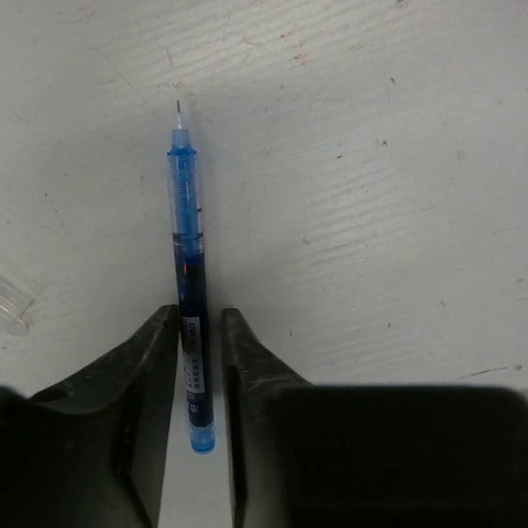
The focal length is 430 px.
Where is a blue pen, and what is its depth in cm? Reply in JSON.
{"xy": [187, 230], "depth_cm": 13.4}
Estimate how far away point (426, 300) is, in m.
0.148
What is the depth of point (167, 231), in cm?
14.1
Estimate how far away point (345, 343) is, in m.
0.154
